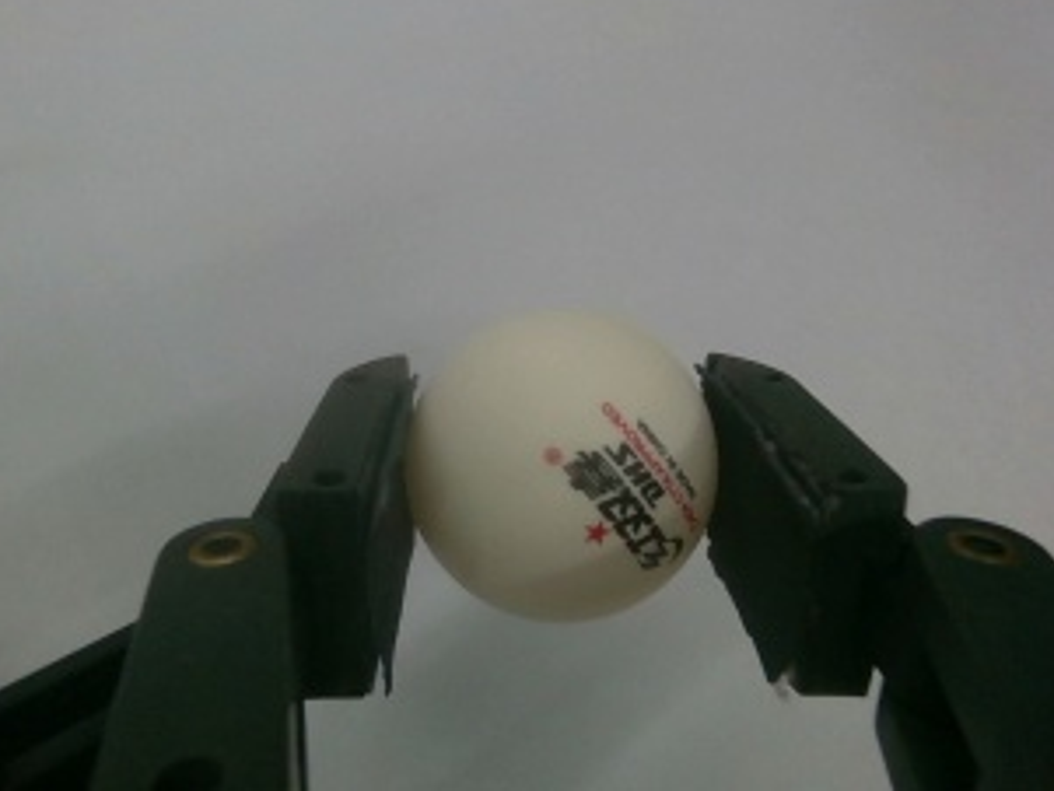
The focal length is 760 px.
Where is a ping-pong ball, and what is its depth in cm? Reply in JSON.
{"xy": [562, 435], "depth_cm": 7.3}
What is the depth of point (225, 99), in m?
0.230
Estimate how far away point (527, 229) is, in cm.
22.0
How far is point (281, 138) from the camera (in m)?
0.225
